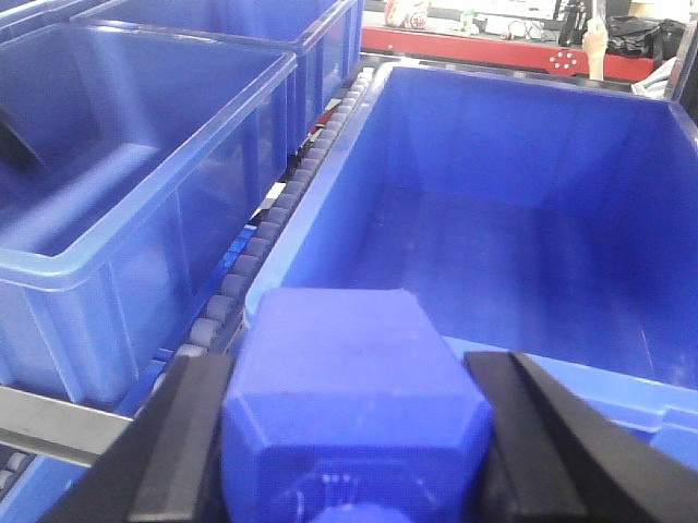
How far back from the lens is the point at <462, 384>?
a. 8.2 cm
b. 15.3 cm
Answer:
a
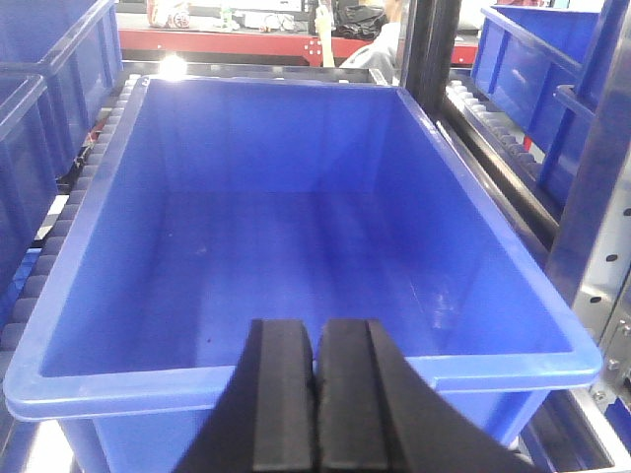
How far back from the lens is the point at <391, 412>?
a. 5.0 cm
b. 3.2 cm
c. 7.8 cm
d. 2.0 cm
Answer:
c
